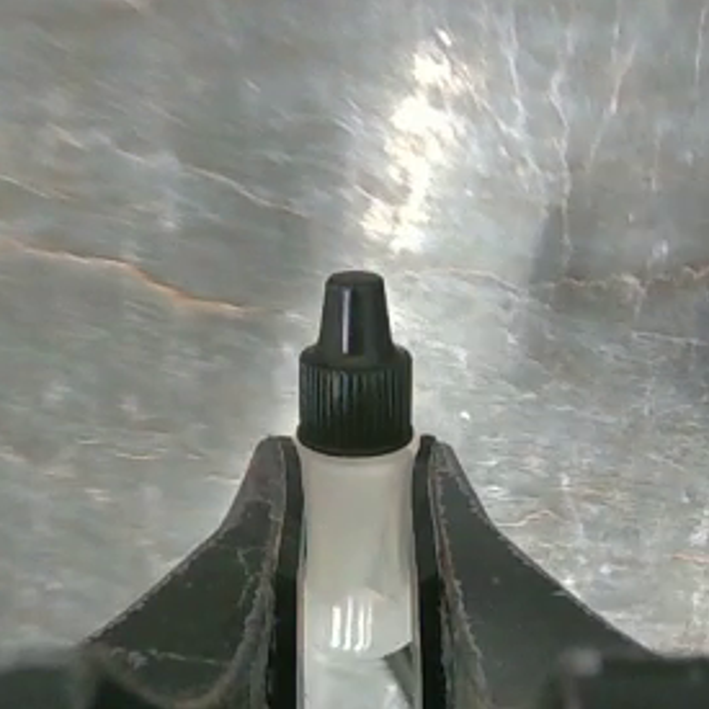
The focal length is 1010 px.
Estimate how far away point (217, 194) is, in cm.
22.8
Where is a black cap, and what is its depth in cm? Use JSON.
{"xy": [351, 372], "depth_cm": 13.7}
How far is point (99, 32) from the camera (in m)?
0.23
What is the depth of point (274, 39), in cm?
21.8
